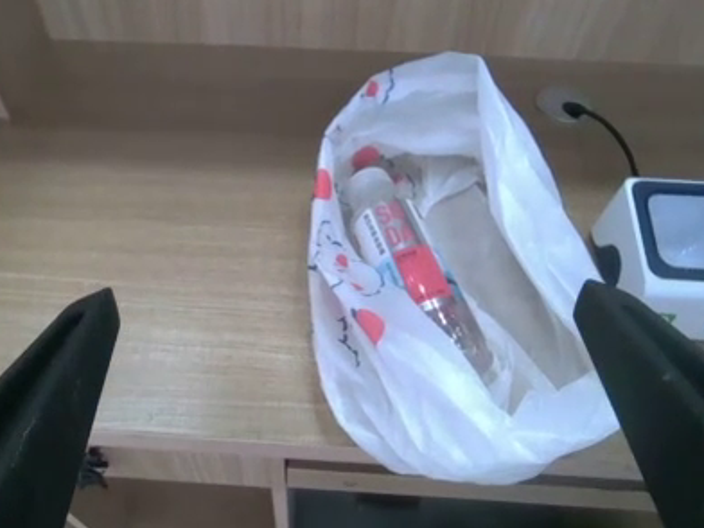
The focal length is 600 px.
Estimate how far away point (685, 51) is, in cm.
62.2
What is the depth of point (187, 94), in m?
0.599
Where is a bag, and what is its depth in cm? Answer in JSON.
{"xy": [455, 430], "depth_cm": 32.8}
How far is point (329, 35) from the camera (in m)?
0.626
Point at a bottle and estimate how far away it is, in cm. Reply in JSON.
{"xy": [394, 250], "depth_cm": 42.3}
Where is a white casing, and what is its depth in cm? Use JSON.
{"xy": [690, 300], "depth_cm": 40.8}
